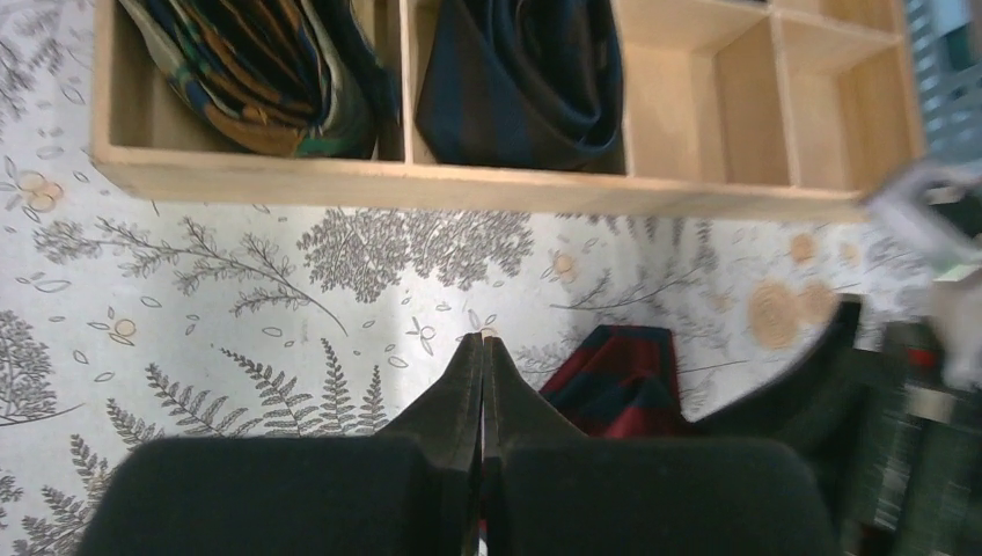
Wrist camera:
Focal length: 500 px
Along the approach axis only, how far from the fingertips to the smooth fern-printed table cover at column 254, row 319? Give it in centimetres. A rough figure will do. 5 cm.
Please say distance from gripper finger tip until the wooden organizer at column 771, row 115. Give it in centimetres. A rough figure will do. 25 cm.
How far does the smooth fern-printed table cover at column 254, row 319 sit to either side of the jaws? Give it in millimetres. Left: 108 mm.
